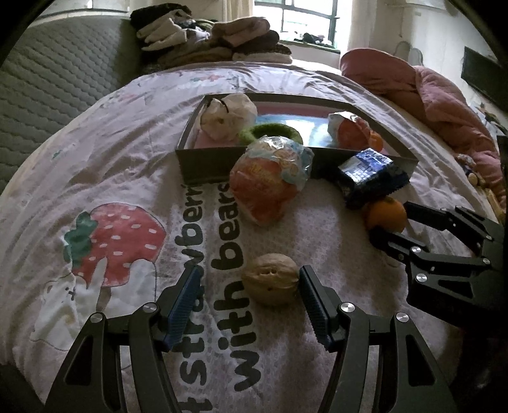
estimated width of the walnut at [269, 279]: 3.3 cm
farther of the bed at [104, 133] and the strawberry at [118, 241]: The bed
